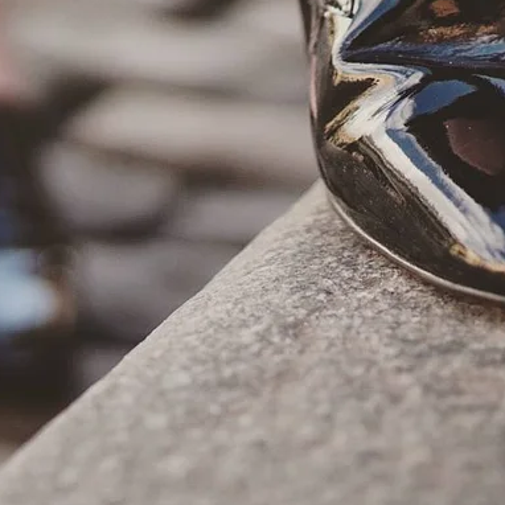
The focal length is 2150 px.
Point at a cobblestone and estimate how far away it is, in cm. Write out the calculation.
Location: (202, 135)
Edges: (78, 119), (311, 151)
Apparent size = sqrt((311 - 78)^2 + (151 - 119)^2) = 235 px
Actual size ≈ 9.6 cm
Distance from the camera = focal length * actual size / apparent size = 2150 * 9.6 / 235 = 87.8 cm
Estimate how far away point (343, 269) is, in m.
0.55
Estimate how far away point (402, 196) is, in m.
0.53
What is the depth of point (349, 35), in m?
0.56
